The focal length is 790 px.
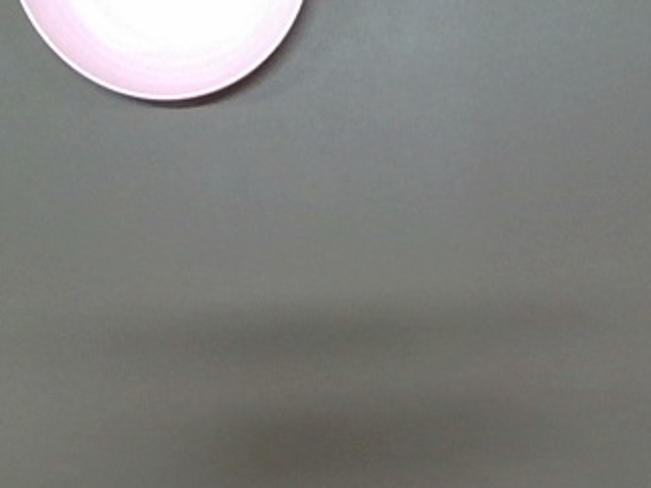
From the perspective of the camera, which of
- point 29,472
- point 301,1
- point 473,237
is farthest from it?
point 29,472

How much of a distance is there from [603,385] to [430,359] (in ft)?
0.434

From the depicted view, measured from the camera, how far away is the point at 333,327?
578 millimetres

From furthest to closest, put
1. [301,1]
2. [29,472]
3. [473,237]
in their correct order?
1. [29,472]
2. [473,237]
3. [301,1]

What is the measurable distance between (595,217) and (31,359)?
1.402 ft

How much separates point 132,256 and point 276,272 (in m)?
0.105

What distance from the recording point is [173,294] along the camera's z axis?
580 mm

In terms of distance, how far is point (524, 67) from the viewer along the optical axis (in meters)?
0.548

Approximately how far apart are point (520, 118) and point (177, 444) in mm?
349

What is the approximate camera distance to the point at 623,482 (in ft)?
1.916

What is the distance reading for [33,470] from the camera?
0.604 meters

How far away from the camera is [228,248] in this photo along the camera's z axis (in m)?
0.574

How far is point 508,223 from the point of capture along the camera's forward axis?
22.14 inches

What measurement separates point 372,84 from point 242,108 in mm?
92

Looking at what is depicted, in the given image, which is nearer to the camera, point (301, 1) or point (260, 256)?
point (301, 1)

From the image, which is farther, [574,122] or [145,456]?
[145,456]

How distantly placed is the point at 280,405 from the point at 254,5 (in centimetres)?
28.7

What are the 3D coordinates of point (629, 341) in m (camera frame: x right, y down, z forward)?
(0.227, 0.073, 0.570)

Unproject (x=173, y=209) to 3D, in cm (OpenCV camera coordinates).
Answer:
(-10.8, -2.4, 57.2)

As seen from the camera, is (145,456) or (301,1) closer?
(301,1)

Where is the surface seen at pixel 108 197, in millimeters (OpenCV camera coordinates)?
(-154, -33, 573)

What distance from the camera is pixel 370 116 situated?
557 millimetres

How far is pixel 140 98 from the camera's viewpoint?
56.2 cm
